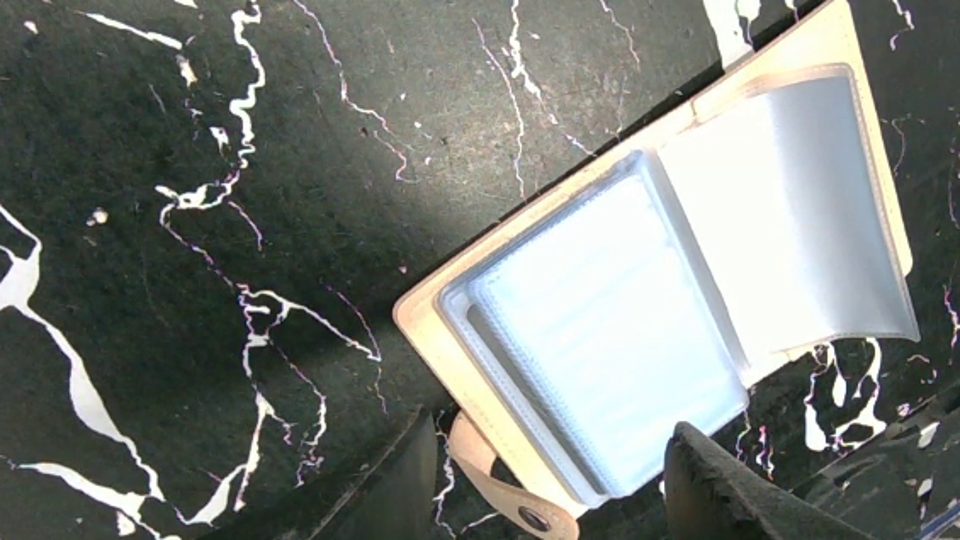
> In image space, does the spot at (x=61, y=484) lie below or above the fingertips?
below
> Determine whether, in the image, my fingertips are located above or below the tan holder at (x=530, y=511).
above
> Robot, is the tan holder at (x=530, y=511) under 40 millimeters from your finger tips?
no
